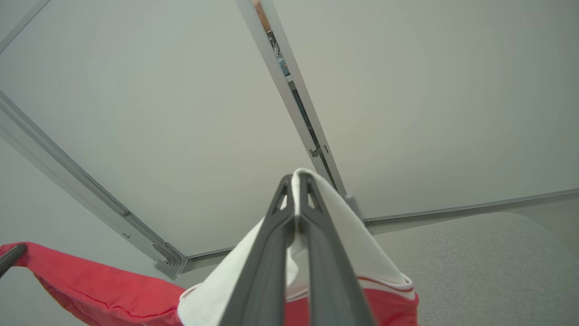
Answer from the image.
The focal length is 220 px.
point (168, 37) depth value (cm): 53.4
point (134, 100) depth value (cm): 63.6
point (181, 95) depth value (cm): 61.4
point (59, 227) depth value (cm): 77.1
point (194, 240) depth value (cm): 102.6
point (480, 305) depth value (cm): 39.7
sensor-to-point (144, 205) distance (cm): 92.4
